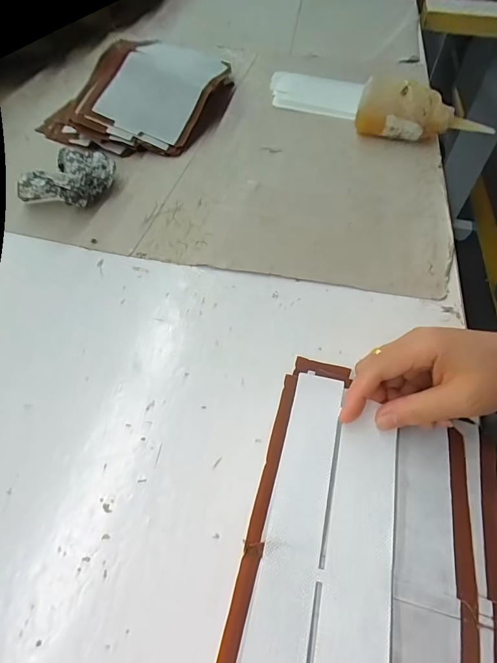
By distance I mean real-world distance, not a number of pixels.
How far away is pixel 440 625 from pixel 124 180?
19.03 inches

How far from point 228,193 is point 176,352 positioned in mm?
218

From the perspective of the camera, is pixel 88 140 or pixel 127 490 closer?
pixel 127 490

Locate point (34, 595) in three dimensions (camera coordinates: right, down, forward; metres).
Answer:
(-0.118, 0.146, 0.211)

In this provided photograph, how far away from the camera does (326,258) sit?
370 mm

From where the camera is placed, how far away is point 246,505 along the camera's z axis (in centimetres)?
24.0

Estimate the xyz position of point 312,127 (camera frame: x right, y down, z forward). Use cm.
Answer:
(8.9, -28.5, 53.5)

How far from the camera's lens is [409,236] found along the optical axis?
385mm

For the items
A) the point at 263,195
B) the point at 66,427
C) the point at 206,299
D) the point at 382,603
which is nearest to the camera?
the point at 382,603

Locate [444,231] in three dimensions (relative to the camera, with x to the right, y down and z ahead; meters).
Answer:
(0.198, -0.101, 0.387)

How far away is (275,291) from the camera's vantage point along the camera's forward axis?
346 mm

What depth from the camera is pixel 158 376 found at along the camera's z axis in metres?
0.295

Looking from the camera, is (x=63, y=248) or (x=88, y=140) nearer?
(x=63, y=248)

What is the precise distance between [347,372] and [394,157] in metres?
0.332

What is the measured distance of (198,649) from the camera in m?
0.200

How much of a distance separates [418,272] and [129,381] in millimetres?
274

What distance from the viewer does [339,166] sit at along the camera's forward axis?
46.9 cm

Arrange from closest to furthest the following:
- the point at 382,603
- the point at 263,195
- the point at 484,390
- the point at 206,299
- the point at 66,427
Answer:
1. the point at 382,603
2. the point at 484,390
3. the point at 66,427
4. the point at 206,299
5. the point at 263,195

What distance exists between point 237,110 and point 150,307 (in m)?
0.396

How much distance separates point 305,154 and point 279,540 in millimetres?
442

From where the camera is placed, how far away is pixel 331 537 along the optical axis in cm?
21.8

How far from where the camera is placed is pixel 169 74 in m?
0.498

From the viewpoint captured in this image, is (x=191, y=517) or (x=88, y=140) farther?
(x=88, y=140)
